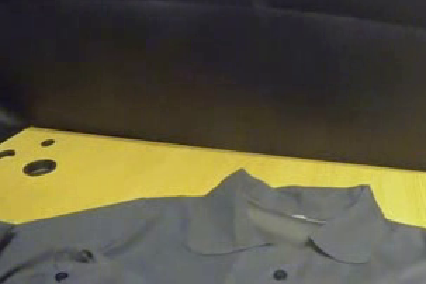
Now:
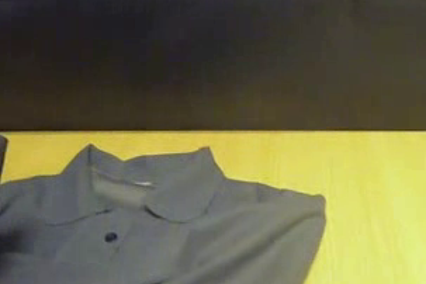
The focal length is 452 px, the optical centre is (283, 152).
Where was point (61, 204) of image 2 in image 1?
[213, 232]
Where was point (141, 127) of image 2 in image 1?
[276, 152]
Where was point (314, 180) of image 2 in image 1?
out of view
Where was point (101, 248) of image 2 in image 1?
out of view
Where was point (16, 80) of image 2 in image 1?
[154, 88]
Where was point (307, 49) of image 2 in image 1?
out of view
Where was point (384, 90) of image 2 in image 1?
out of view
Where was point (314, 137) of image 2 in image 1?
out of view
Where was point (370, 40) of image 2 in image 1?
out of view
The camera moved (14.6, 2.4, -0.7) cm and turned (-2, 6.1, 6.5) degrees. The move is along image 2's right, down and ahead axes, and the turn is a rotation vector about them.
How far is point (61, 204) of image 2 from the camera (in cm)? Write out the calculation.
Same point in image 1: (213, 232)
Lens distortion: too large to triangulate
Estimated depth: about 50.5 cm
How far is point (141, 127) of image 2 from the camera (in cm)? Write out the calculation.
Same point in image 1: (276, 152)
Lens distortion: too large to triangulate
Estimated depth: about 65.7 cm
